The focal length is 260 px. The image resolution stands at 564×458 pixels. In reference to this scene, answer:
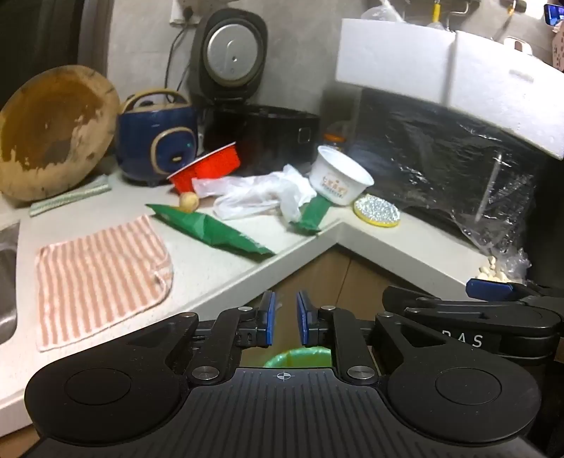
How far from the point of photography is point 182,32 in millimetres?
575

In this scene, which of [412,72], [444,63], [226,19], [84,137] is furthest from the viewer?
[226,19]

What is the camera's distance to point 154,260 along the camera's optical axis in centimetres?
33.8

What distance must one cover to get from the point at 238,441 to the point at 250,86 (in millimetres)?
906

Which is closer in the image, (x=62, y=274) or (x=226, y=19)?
(x=62, y=274)

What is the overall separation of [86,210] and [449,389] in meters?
0.62

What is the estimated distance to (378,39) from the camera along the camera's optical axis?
0.42m

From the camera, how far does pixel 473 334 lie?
0.10m

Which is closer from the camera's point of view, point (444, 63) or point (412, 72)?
point (444, 63)

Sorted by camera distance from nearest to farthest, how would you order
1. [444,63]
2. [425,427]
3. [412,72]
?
[425,427] < [444,63] < [412,72]

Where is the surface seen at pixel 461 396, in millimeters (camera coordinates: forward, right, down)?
(42, 42, 39)

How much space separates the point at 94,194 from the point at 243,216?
38.0 centimetres

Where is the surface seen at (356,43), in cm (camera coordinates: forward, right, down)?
(45.7, 16.4, -41.8)

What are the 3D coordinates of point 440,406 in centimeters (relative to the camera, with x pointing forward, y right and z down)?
(4.1, 3.6, 3.9)

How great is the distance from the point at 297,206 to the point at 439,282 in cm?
28.9

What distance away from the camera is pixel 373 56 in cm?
44.8

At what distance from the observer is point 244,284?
35.0 cm

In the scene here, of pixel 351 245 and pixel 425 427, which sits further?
pixel 351 245

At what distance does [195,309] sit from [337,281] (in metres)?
0.37

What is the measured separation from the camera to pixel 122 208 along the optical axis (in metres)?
0.47

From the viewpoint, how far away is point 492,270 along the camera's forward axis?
412 millimetres

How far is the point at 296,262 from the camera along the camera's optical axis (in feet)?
1.44

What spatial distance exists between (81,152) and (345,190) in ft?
2.07
